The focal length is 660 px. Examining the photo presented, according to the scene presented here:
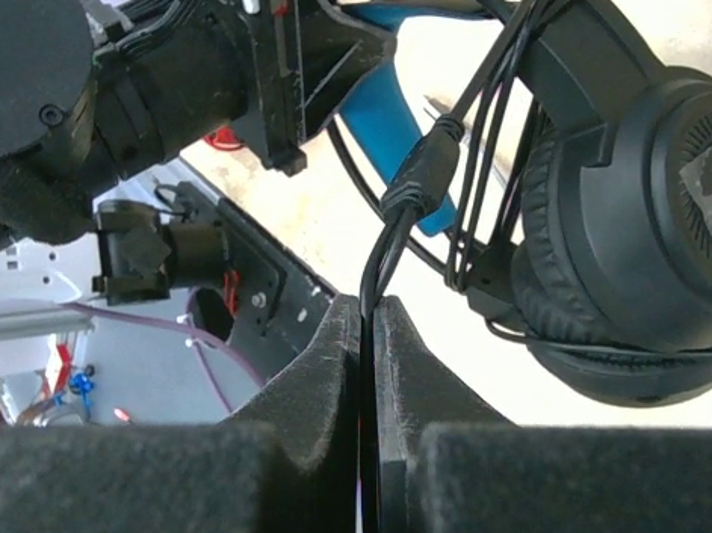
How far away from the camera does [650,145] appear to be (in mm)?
200

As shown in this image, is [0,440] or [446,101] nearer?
[0,440]

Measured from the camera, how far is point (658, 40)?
33.9cm

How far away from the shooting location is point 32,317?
88.0 cm

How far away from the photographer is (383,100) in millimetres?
324

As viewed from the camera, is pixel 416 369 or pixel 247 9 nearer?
pixel 416 369

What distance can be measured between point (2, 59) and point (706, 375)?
0.241 meters

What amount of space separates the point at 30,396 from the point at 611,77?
4.271 ft

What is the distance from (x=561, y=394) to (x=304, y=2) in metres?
0.277

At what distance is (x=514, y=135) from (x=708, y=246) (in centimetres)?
22.2

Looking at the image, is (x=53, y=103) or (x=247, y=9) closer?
(x=53, y=103)

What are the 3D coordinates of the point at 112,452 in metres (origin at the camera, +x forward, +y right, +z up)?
(0.034, -0.012, -0.009)

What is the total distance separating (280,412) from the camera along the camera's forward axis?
8.2 cm

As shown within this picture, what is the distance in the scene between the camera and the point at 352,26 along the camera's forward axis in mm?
282

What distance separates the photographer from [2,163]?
152 millimetres

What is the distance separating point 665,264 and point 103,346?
2.717ft

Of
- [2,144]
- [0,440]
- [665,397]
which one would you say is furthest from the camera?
[665,397]

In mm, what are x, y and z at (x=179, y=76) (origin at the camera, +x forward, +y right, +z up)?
(231, -62, 67)

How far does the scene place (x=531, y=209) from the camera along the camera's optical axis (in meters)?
0.230

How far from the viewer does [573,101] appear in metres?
0.213

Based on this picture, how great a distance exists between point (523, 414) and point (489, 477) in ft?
1.347

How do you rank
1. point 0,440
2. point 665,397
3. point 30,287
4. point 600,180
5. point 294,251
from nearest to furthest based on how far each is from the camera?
point 0,440 < point 600,180 < point 665,397 < point 30,287 < point 294,251

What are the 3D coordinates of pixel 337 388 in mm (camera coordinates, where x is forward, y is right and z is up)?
(91, -2, -17)
